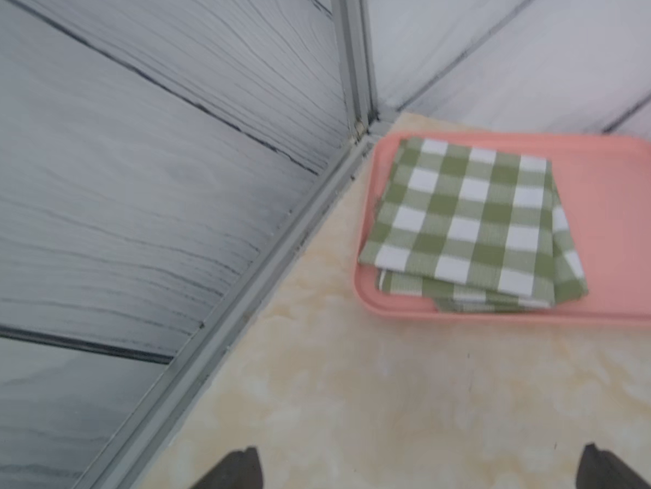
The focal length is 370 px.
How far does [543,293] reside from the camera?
0.24 meters

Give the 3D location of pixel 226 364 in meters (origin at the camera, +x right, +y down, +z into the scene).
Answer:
(-0.066, 0.080, 0.280)

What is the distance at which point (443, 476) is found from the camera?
0.21m

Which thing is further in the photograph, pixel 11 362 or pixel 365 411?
pixel 11 362

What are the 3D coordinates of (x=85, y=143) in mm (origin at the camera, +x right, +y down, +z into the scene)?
(-150, -61, 279)

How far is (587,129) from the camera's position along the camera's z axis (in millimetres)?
358

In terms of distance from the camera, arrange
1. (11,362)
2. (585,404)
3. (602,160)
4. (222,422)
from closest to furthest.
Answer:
1. (585,404)
2. (222,422)
3. (11,362)
4. (602,160)

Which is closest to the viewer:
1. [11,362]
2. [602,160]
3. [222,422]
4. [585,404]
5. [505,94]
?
[585,404]

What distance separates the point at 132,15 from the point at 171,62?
34 mm

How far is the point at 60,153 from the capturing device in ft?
0.89

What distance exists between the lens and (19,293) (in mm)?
273

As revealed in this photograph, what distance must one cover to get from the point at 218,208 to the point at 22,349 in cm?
15.8

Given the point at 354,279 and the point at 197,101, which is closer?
the point at 354,279

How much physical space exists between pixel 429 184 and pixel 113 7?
0.25 m

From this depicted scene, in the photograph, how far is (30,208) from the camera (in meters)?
0.27

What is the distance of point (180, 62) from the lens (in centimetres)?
31.1

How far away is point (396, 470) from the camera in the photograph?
21.5 cm

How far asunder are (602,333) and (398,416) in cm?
15.8

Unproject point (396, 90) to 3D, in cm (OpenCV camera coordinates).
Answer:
(9.5, -18.5, 46.5)

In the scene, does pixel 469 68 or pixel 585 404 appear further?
pixel 469 68

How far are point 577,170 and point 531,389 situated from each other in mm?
212

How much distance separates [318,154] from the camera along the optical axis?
1.488 feet

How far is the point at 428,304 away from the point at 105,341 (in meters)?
0.25
